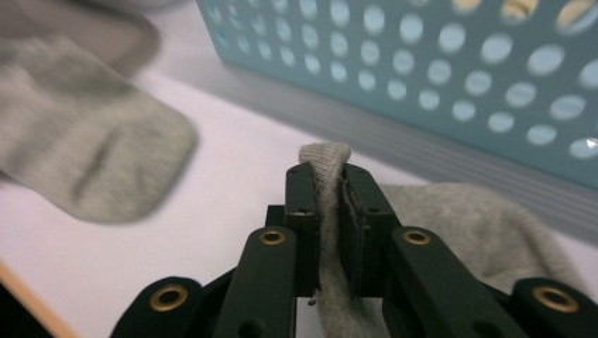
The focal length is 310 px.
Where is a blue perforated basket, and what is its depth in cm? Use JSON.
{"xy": [471, 71], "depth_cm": 11.6}
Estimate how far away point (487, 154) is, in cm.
14.4
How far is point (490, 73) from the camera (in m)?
0.11
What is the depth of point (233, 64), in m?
0.20
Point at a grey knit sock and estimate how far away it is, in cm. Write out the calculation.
Position in the image: (96, 144)
Endpoints: (37, 191), (112, 72)
Span in pixels = sqrt((112 - 37)^2 + (191 - 72)^2) = 141 px
True span ≈ 7.5 cm
Depth = focal length * true span / span in pixels = 310 * 7.5 / 141 = 16.5 cm
